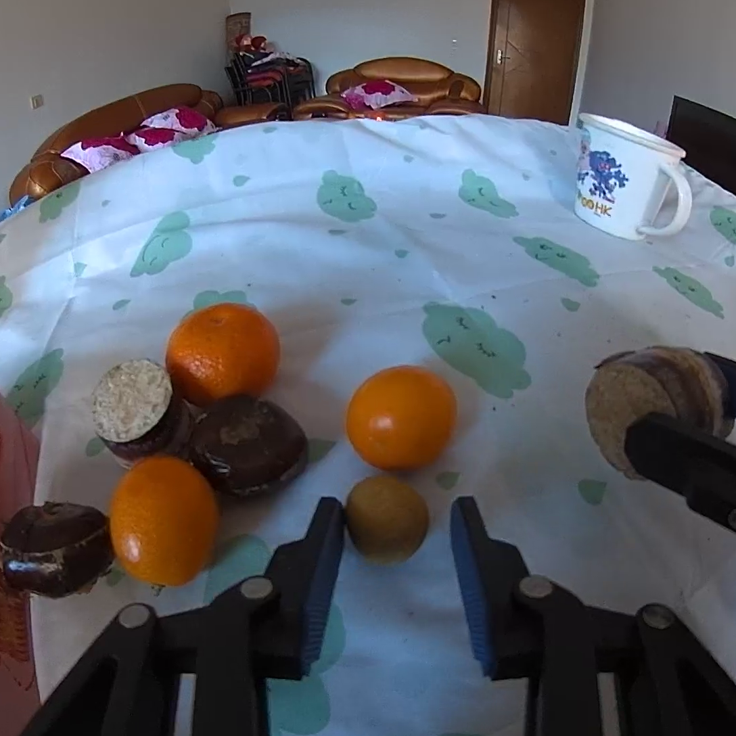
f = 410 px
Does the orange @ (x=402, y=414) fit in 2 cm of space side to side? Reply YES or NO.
NO.
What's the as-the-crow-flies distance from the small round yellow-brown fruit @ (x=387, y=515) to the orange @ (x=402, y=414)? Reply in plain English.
roughly 3.3 cm
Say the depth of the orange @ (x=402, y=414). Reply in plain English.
I'd say 12.9 cm.
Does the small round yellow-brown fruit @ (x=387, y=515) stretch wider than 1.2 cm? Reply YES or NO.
YES.
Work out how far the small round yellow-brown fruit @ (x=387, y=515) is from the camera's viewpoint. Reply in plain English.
Roughly 11.1 cm from the viewpoint.
